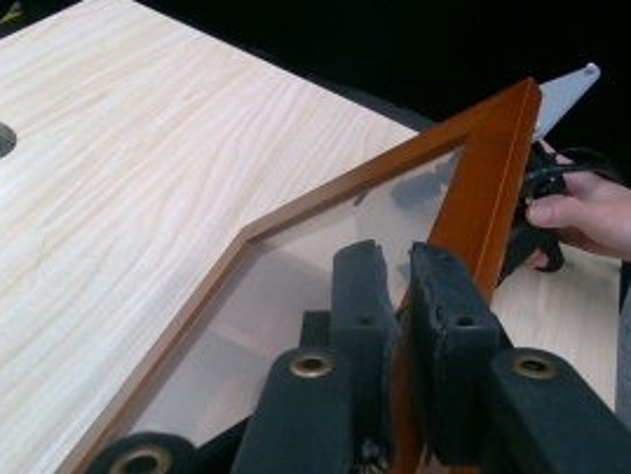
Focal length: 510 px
Looking at this photo, what's the depth of point (38, 362)?
=> I'd estimate 30.4 cm.
Estimate the distance that separates point (29, 299) and point (38, 362).
=> It's about 4.5 cm.
which of point (195, 38) and point (533, 371) does the camera see from farther away
=> Point (195, 38) lies farther out.
How much distance lies between point (338, 367) and point (195, 38), point to point?
=> 54.9 cm or so.
Let me check the distance from point (564, 376) to point (533, 371).
=> I get 0.4 cm.
How far does point (78, 261) lie from the point of view of this shot?
=> Point (78, 261) sits about 35.2 cm away.
What depth would a depth sensor at the camera report for point (564, 376)?
=> 6.8 cm, roughly.
